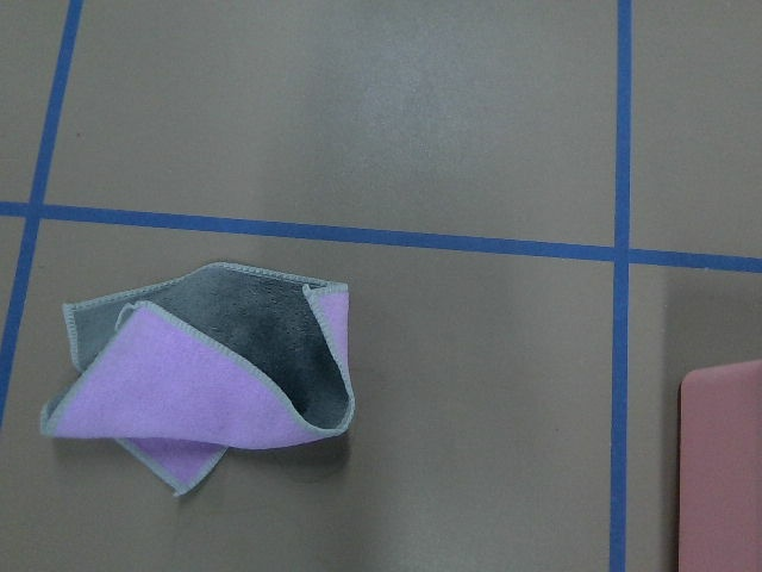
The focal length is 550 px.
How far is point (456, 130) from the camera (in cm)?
38.7
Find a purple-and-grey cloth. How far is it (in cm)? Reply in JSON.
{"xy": [210, 360], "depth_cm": 31.8}
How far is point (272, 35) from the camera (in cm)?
39.9
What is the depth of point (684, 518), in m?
0.335
